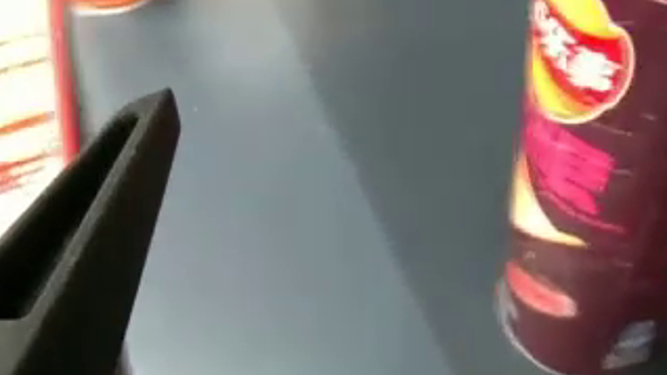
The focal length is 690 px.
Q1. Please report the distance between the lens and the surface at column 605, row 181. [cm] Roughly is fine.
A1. 17 cm

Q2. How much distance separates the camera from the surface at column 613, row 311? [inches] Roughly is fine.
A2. 9 in

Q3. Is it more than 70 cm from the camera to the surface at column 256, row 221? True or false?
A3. false

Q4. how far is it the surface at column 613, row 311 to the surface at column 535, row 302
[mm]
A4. 30 mm

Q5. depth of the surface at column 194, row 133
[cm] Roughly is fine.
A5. 36 cm

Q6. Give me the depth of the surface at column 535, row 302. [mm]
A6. 239 mm

